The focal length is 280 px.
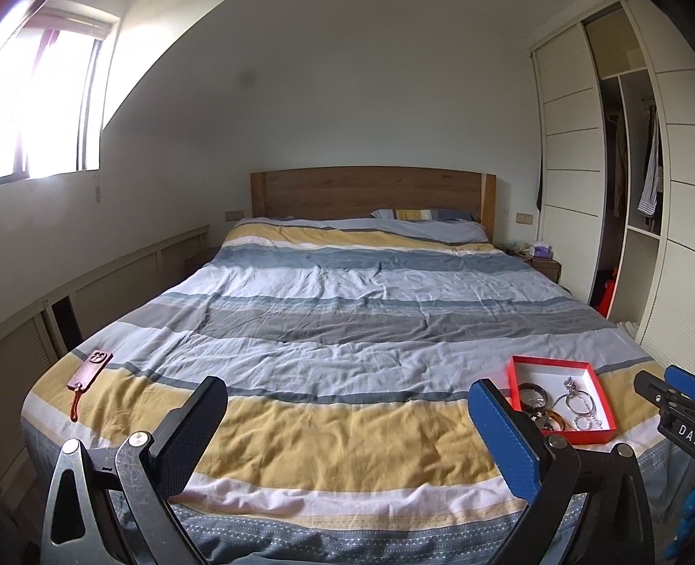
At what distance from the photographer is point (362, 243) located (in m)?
1.61

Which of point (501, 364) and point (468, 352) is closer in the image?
point (501, 364)

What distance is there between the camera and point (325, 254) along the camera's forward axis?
144.0 centimetres

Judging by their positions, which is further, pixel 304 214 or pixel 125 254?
pixel 304 214

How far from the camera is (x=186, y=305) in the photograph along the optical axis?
0.83 meters

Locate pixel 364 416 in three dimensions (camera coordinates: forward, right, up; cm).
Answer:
(42.9, 2.8, -22.0)

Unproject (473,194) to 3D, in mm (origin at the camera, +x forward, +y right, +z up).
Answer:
(1936, 957, 675)

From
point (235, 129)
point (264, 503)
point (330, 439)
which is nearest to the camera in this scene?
point (264, 503)

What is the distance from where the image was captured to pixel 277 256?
4.653 feet

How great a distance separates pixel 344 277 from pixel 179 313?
634mm

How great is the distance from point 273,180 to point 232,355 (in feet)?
5.72

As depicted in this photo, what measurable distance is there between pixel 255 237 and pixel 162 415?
1349mm

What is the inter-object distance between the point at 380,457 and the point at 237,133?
2379mm

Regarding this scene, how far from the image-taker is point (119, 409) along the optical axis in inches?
14.28

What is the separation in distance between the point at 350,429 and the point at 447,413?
16.7 cm

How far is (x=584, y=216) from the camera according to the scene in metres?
1.39

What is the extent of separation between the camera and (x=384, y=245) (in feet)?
5.18

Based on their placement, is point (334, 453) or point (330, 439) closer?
point (334, 453)

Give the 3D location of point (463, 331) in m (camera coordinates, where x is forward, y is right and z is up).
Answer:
(0.690, 0.303, -0.127)

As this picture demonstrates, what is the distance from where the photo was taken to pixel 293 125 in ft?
6.34

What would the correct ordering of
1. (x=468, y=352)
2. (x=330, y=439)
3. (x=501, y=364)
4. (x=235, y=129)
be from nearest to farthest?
(x=330, y=439), (x=501, y=364), (x=468, y=352), (x=235, y=129)

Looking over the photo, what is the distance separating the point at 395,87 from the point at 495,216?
1.29m

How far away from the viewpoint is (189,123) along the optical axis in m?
1.71
